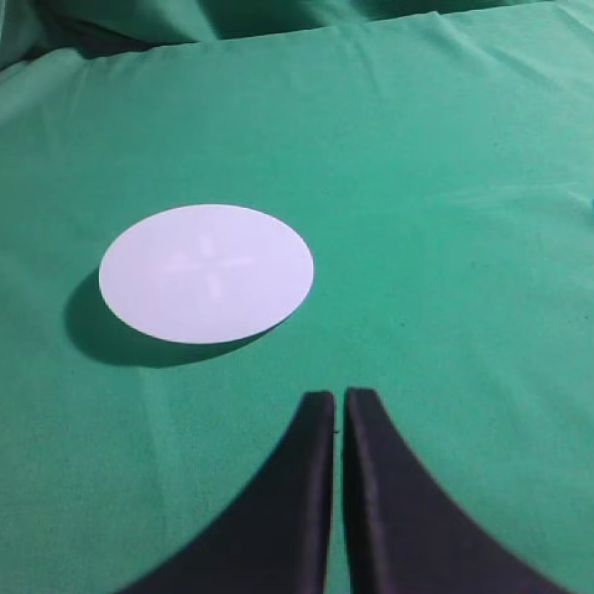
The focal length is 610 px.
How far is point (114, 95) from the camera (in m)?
0.565
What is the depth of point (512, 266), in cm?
33.8
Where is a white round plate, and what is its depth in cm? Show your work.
Position in the image: (208, 272)
Opposite edges: (99, 274), (312, 274)
Size in pixels = 312 - 99 = 213 px
Real size ≈ 11.6 cm
Distance = focal length · real size / size in pixels = 610 · 11.6 / 213 = 33.2 cm
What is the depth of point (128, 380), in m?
0.295
